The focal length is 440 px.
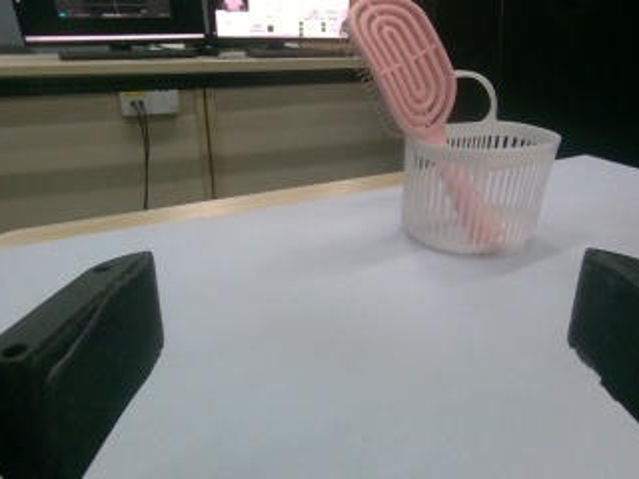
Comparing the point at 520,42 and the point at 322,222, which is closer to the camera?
the point at 322,222

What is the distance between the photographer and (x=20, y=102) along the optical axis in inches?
47.58

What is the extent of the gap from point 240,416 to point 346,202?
0.297m

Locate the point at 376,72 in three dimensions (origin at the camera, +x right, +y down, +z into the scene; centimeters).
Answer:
(4.3, -12.5, 32.4)

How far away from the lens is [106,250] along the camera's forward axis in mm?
373

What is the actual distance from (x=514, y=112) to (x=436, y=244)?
4.028ft

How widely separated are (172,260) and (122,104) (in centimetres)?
113.9

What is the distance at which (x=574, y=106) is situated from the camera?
1.211 meters

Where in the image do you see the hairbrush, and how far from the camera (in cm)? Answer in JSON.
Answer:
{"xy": [408, 60], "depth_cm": 34.0}

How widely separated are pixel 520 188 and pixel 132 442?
31.6 centimetres

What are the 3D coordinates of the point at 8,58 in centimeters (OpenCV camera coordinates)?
(-96.1, -56.0, 133.8)

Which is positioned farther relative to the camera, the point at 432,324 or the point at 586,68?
the point at 586,68

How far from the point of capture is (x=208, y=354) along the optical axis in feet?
0.846

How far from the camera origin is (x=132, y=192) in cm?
143.7

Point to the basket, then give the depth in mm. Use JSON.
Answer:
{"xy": [482, 190], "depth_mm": 337}

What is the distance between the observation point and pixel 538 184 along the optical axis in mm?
353

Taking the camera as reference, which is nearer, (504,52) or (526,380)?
(526,380)

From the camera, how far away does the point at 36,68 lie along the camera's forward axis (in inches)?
44.26

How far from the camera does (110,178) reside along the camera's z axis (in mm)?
1390
